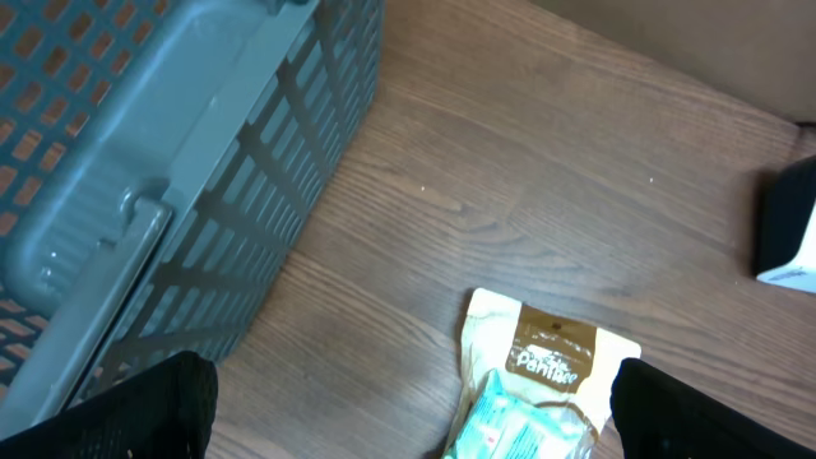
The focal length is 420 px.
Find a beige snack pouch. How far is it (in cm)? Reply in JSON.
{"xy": [542, 358], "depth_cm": 35.5}
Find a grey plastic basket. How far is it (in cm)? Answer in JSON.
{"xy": [185, 103], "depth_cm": 42.7}
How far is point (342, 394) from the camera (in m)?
0.385
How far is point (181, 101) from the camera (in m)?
0.427
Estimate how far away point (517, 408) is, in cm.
33.2
